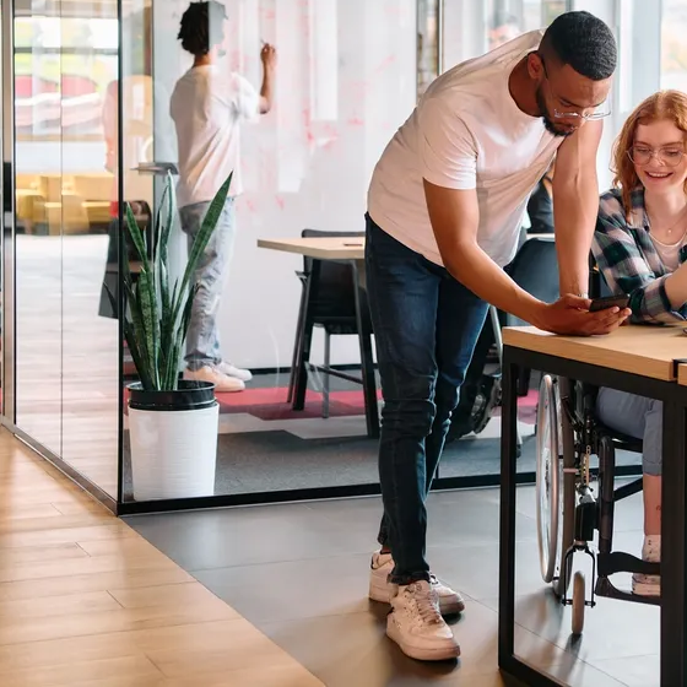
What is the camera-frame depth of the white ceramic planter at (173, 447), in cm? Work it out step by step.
Opposite edges: (173, 410), (173, 499)
Actual size across the line of sight ≈ 27.1 cm
Size in pixels = 499 - 410 = 89 px
Focal length ≈ 1440 px
Distance from the camera = focal length · actual size / size in pixels = 1440 · 27.1 / 89 = 438.5 cm
